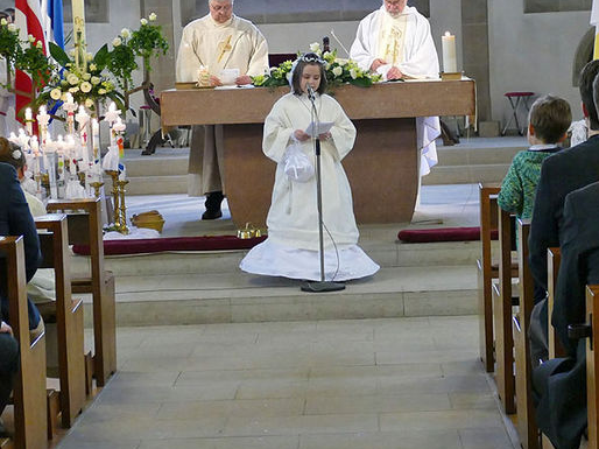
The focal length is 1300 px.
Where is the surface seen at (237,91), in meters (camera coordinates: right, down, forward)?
(-0.42, -0.89, 8.71)

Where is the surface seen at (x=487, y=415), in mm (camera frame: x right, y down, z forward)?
(758, 769, 5282)

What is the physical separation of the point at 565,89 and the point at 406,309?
8478mm

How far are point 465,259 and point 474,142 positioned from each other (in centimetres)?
607

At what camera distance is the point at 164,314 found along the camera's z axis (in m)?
7.46

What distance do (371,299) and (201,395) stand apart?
6.12 feet

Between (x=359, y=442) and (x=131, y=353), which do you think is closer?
(x=359, y=442)

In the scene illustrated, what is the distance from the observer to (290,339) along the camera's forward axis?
681cm

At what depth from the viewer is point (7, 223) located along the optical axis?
4788mm

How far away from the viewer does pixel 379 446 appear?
4874mm

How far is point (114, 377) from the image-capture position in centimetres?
623

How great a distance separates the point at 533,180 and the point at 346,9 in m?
11.0

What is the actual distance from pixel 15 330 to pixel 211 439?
3.03 ft

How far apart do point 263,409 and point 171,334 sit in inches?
71.7

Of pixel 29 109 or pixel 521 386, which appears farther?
pixel 29 109

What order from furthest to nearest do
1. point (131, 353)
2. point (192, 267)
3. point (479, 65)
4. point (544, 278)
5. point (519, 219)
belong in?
point (479, 65) → point (192, 267) → point (131, 353) → point (519, 219) → point (544, 278)

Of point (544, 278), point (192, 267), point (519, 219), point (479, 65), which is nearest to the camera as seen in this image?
point (544, 278)

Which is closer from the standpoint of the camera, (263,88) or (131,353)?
(131,353)

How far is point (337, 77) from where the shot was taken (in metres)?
8.61

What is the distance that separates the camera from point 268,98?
8.71m

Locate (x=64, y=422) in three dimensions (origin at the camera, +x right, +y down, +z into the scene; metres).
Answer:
(-0.95, 0.80, 5.33)

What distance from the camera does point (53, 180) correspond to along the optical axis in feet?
26.3

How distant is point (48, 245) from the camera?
5.37 m
